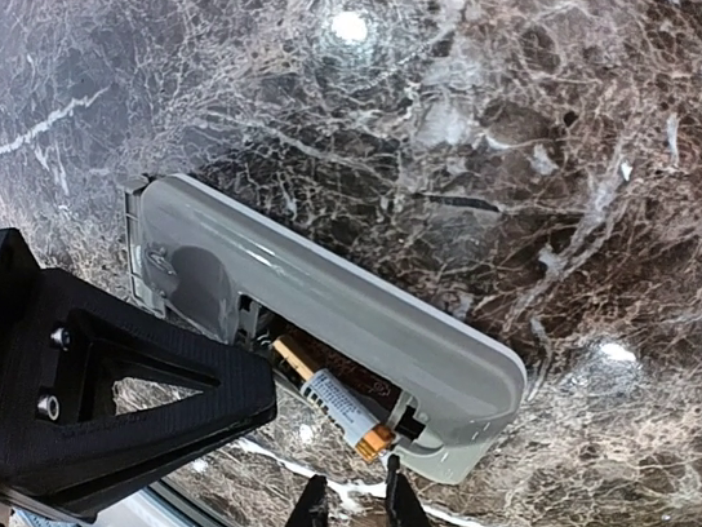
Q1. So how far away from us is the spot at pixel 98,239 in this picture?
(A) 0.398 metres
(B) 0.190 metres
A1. B

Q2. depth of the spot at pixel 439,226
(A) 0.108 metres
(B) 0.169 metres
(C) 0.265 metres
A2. A

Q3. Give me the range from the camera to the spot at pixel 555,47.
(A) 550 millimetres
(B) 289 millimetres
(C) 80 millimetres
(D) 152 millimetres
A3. C

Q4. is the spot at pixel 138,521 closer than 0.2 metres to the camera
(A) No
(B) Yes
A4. A

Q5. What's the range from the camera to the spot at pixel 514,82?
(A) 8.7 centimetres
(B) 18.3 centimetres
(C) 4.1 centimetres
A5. A

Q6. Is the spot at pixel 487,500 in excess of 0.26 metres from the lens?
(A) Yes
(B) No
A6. B

